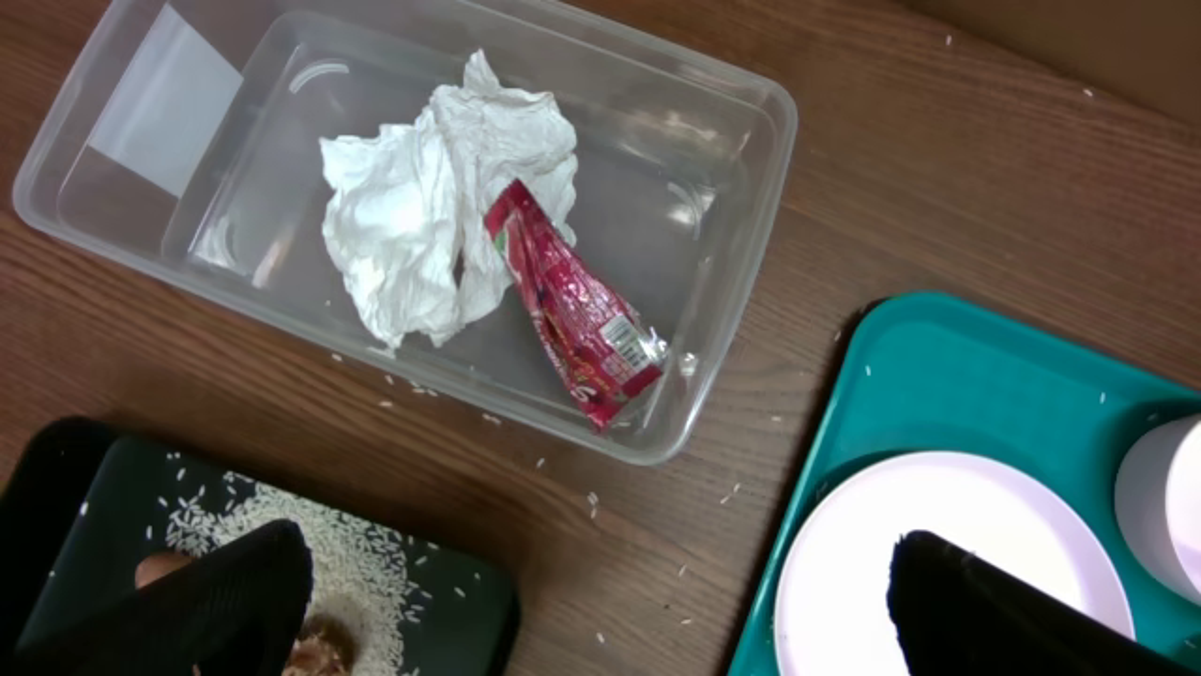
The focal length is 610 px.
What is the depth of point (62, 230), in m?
0.291
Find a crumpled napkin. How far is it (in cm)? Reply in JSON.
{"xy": [441, 216], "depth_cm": 34.7}
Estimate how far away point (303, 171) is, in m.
0.379
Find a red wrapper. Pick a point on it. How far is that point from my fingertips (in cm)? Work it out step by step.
Where the fingertips would meet: pixel (597, 556), depth ≈ 9.5 cm
Red wrapper: pixel (573, 320), depth ≈ 33.5 cm
Forward = object depth − fingertip depth = 33.5 − 9.5 = 24.0 cm
Right of the fingertips ≈ -1.6 cm
Down from the fingertips ≈ -4.5 cm
Distance = √(forward² + right² + down²) = √(24.0² + (-1.6)² + (-4.5)²) = 24.5 cm
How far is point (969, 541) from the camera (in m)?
0.342
